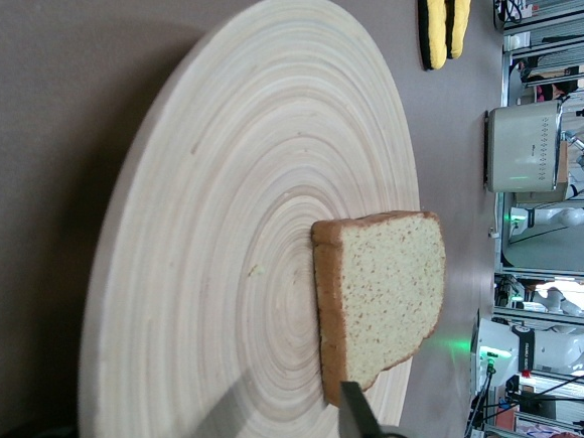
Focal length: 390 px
* **the brown crust at [325, 232] left or right of hand:** right
* **gripper tip distance to the bread at [379, 264]:** 11.9 cm
* **TCP to the brown crust at [325, 232] along tool axis:** 4.8 cm
* **gripper-frame vertical shift to the brown crust at [325, 232]:** up 6.6 cm
